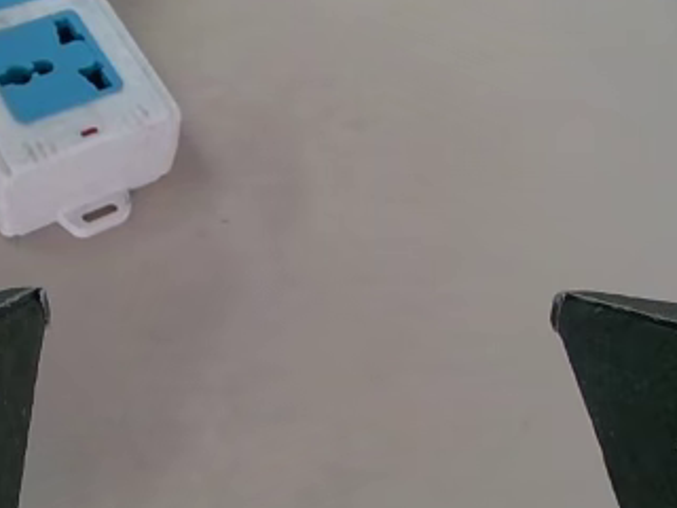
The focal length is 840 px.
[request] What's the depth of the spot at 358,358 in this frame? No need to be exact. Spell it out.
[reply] Twenty-five centimetres
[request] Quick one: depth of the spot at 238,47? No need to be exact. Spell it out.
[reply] Thirty centimetres
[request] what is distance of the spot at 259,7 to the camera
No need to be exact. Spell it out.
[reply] Thirty-one centimetres
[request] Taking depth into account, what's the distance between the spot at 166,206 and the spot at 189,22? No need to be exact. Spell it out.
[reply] Eight centimetres
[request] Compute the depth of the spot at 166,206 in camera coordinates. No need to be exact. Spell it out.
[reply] Twenty-six centimetres
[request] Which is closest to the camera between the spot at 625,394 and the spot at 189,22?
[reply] The spot at 625,394
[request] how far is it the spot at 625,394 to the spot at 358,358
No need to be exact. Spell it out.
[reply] Sixteen centimetres
